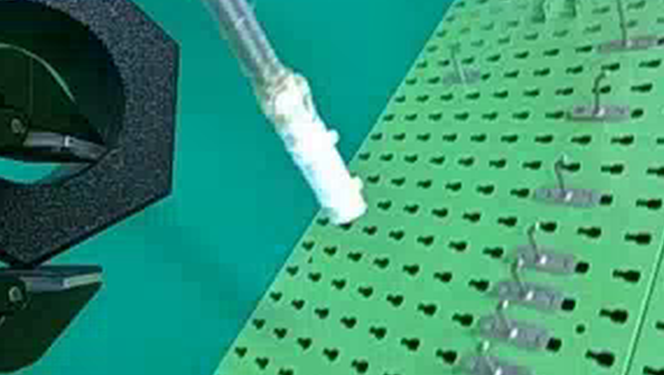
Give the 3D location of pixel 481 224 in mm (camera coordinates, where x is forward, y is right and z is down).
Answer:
(684, 199, 51)

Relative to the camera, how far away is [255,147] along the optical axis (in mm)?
770

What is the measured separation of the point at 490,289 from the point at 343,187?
10.51 inches

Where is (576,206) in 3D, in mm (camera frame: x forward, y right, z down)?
(634, 300, 24)

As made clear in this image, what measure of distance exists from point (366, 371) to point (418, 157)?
1.212 ft

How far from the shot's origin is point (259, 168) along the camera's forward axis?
777 millimetres

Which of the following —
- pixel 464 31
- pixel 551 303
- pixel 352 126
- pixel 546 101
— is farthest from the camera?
pixel 464 31

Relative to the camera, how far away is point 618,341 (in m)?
0.505

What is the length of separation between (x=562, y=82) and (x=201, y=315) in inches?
25.56

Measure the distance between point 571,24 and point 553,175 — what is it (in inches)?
13.48

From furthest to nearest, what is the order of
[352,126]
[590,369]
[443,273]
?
[352,126] > [443,273] > [590,369]

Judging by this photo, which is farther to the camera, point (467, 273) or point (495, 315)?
point (467, 273)

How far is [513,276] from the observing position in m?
0.553

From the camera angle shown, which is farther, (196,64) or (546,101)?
(546,101)

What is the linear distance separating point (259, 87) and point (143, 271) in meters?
0.376

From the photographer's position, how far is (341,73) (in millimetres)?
894

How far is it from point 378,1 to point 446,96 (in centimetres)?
22.0

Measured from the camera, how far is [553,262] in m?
0.595

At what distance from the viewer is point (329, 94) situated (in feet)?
2.870

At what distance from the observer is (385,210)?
805 mm

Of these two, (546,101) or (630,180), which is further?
(546,101)

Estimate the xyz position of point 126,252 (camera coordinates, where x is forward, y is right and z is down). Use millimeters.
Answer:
(635, -266, 85)

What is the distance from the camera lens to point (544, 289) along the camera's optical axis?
0.579m
